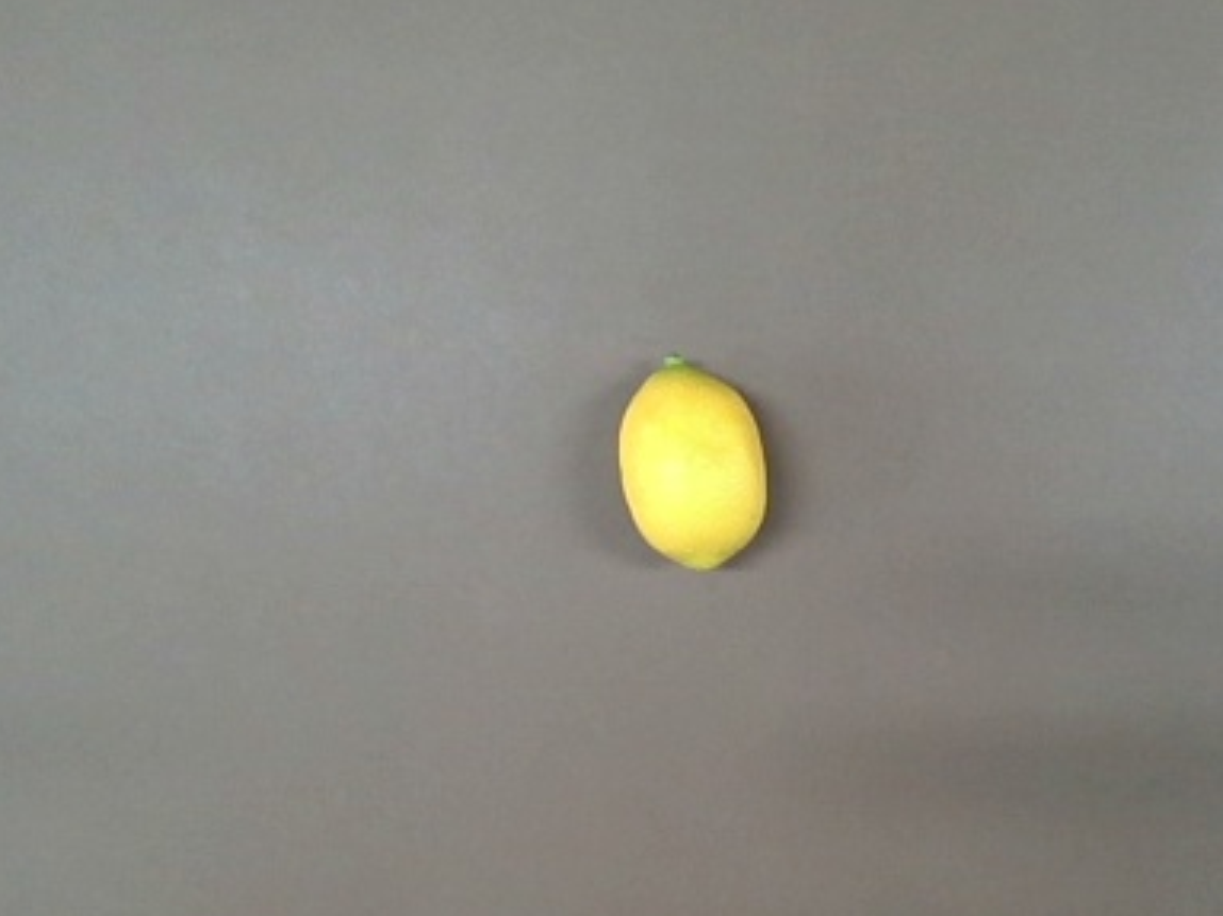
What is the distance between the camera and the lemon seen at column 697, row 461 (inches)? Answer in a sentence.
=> From the lens, the lemon seen at column 697, row 461 is about 20.6 in away.
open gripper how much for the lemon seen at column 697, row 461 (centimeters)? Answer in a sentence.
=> From the image, the width of the lemon seen at column 697, row 461 is estimated at 6.5 cm.
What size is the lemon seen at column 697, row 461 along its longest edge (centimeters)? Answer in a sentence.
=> The estimate for the length of the lemon seen at column 697, row 461 is 9.2 cm.
